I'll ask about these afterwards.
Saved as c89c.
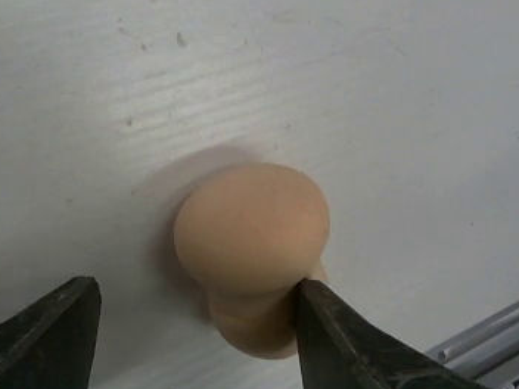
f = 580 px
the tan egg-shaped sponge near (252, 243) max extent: 0.05 m
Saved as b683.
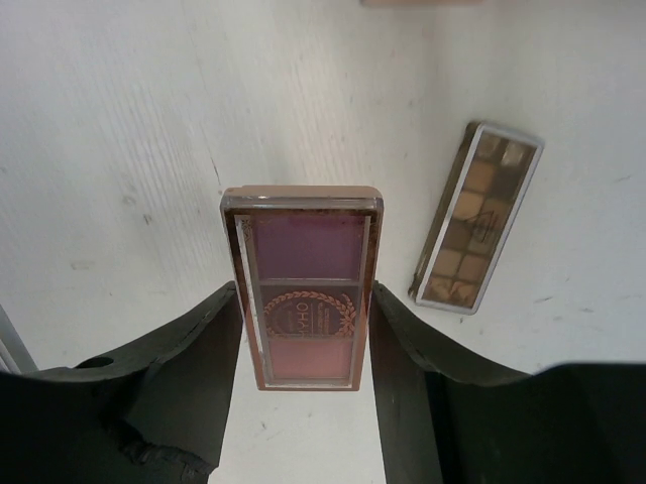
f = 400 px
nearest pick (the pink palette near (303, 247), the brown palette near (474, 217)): The pink palette
